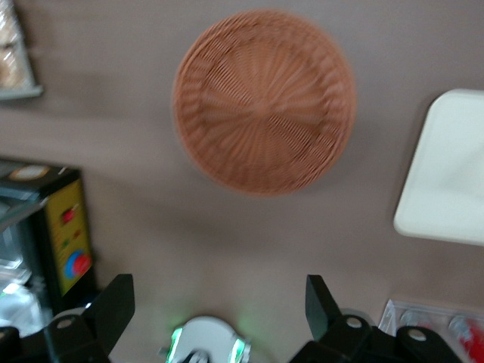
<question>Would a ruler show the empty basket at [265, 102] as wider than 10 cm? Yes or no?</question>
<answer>yes</answer>
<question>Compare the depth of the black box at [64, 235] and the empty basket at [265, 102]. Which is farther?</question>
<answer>the black box</answer>
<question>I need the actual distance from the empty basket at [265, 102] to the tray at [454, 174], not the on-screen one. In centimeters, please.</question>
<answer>approximately 35.8 cm</answer>
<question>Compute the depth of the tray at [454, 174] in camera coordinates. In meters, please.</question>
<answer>approximately 0.515 m</answer>
